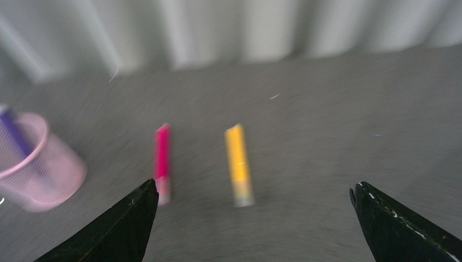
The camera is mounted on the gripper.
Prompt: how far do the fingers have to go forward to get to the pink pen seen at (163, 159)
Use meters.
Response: About 0.210 meters

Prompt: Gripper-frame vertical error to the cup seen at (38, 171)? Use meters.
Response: 0.101 meters down

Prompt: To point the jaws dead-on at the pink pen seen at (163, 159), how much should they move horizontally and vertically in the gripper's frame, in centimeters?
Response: 10.2 centimeters to the left; 13.5 centimeters down

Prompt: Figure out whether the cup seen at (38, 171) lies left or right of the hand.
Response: Left

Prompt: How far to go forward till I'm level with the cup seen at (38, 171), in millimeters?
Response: About 139 millimeters

